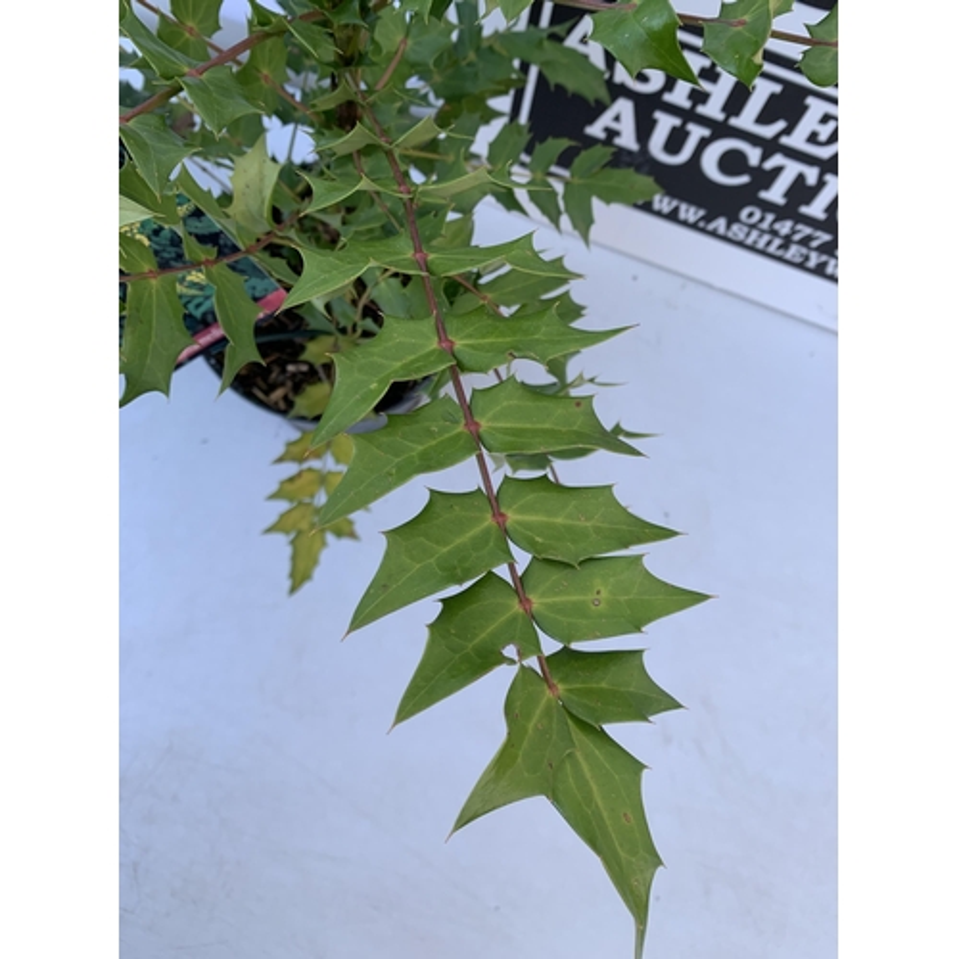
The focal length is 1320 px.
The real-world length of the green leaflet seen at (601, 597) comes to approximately 0.062 m.
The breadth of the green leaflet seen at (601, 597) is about 0.027 m.
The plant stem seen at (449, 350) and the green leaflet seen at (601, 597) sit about 0.103 m from each other.
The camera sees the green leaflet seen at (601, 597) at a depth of 0.450 m.
